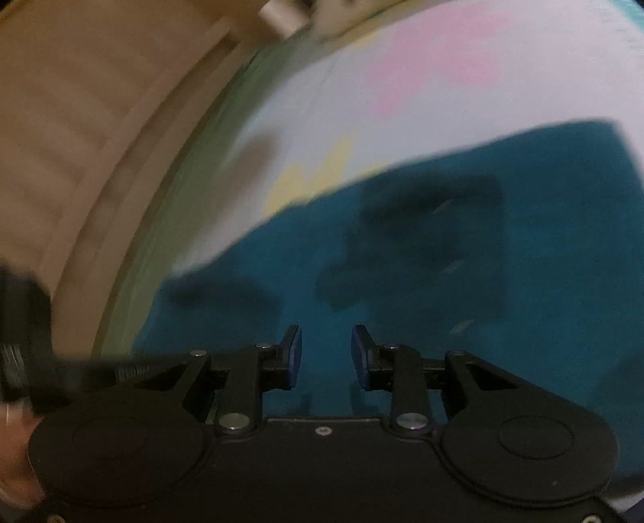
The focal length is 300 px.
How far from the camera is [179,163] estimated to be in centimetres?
80.2

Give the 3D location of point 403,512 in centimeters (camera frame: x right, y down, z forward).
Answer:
(1.3, 3.9, 3.4)

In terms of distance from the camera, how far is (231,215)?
408 mm

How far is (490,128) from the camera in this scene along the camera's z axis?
0.612 feet

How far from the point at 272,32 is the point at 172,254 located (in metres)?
0.99

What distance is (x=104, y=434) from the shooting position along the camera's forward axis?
0.144ft

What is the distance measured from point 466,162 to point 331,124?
0.650 ft

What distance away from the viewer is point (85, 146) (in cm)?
60.1

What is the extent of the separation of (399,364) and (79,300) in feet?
2.73

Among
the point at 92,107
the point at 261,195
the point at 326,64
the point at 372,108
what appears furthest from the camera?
the point at 92,107

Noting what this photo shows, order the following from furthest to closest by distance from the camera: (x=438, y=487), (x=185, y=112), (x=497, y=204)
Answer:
1. (x=185, y=112)
2. (x=497, y=204)
3. (x=438, y=487)

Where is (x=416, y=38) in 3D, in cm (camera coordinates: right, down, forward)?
(12.8, -31.2, 32.1)

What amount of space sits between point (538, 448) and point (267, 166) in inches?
16.48

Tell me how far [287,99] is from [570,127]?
1.587 ft

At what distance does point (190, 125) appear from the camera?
32.02 inches

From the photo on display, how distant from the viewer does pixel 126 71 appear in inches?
25.93

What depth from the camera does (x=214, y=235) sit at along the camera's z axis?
417mm

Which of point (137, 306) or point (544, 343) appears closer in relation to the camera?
point (544, 343)

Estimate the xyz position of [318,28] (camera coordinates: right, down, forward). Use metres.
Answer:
(-0.011, -0.551, 0.561)

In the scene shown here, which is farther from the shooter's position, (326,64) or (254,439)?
(326,64)

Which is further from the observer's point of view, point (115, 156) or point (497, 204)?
point (115, 156)

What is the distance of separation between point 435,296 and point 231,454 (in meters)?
0.15

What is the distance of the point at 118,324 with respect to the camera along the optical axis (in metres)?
0.62
